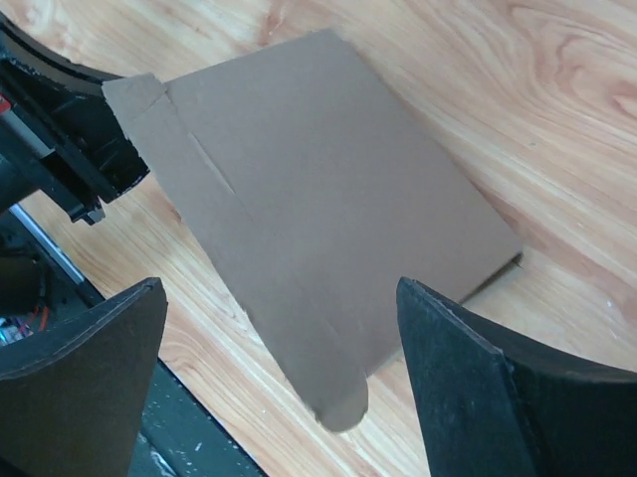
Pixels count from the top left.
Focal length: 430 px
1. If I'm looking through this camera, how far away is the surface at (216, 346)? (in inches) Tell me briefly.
The camera is 13.8 inches from the surface at (216, 346).
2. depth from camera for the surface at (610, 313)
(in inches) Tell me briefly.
About 10.6 inches from the camera.
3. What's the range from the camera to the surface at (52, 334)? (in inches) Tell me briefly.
Looks like 3.5 inches.
